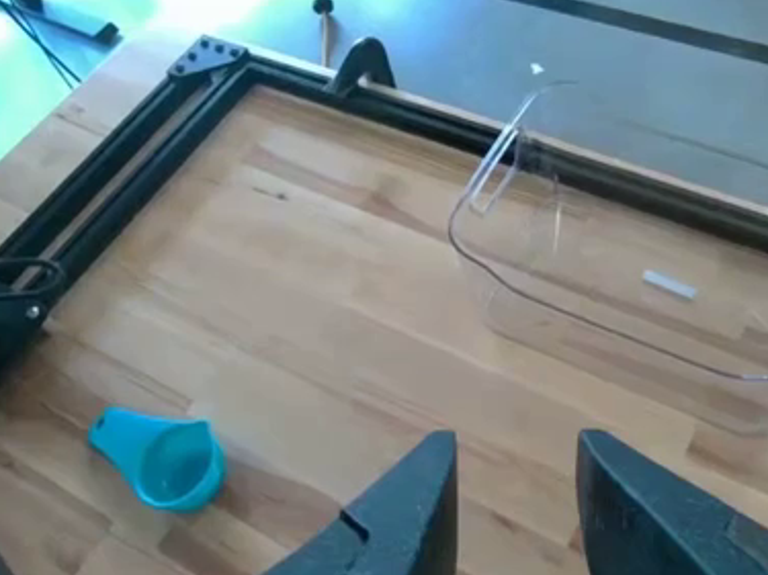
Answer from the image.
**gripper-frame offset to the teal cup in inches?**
Left 8.8 inches / down 7.4 inches / forward 12.5 inches.

